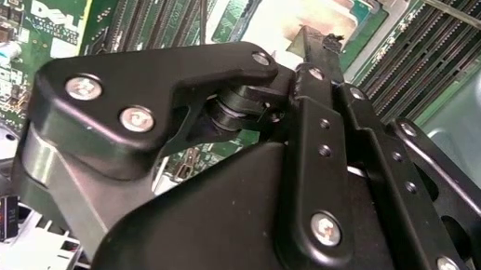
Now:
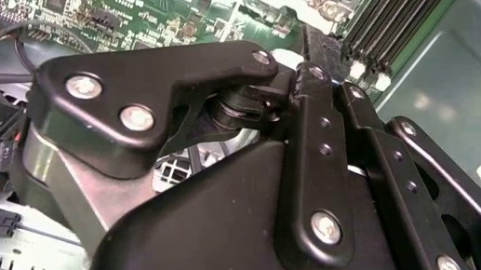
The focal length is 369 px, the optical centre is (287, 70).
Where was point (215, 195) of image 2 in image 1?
on the gripper
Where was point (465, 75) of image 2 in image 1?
hidden
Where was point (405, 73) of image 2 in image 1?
hidden
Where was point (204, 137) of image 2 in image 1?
on the gripper
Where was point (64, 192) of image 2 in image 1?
on the gripper
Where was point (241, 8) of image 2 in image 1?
hidden
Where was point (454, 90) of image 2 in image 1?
hidden
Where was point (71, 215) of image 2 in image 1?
on the gripper
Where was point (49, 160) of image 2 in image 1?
on the gripper
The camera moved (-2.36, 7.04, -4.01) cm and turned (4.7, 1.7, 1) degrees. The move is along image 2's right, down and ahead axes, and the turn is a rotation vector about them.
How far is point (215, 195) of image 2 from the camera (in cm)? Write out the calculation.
In image 1: it moves with the camera, so can't triangulate
Depth ≈ 6.7 cm
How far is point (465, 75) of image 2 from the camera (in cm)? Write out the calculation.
In image 1: hidden, so can't triangulate
Depth ≈ 19.8 cm
